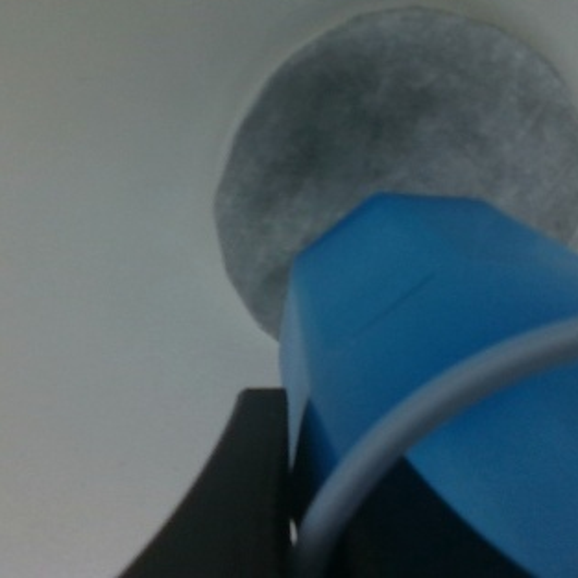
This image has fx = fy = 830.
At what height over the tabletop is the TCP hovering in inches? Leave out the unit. 3.2
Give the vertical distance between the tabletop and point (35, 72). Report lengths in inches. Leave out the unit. 0.0
